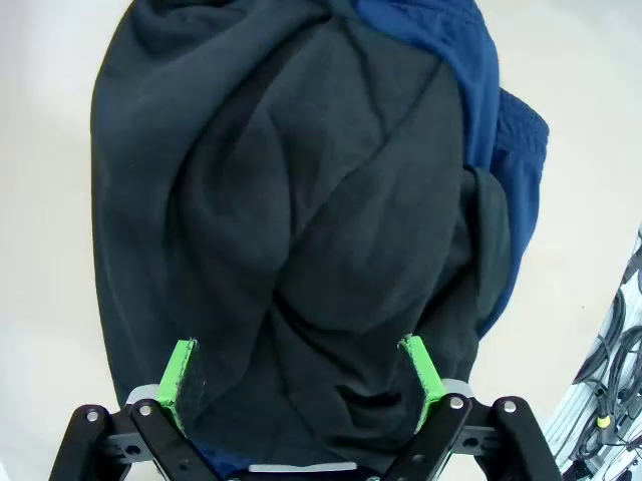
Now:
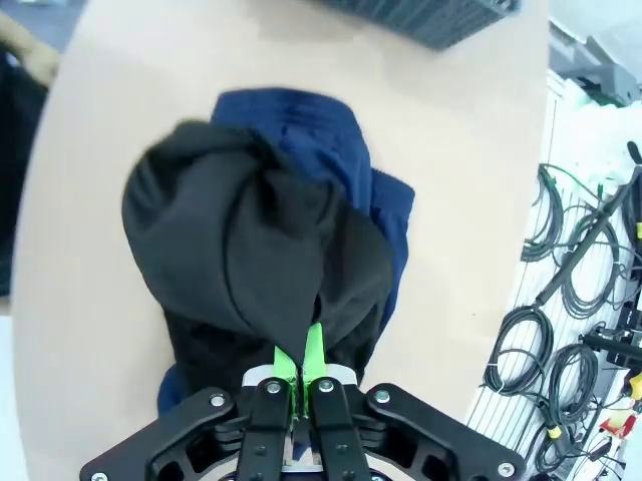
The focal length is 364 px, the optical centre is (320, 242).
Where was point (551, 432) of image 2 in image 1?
[600, 421]
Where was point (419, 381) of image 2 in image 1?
[505, 391]
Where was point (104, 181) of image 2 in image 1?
[49, 104]
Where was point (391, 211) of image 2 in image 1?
[522, 158]
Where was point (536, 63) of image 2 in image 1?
out of view
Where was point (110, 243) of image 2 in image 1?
[61, 201]
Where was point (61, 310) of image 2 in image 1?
[9, 300]
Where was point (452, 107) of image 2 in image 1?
[584, 20]
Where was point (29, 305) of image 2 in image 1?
out of view
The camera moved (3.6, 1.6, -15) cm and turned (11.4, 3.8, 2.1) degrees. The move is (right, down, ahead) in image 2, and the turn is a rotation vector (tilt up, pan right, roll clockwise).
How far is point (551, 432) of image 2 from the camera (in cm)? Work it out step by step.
In image 1: (600, 421)
Lens distortion: too large to triangulate
Estimated depth ≈ 61.9 cm
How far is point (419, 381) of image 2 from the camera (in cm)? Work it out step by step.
In image 1: (505, 391)
Lens distortion: too large to triangulate
Estimated depth ≈ 41.3 cm
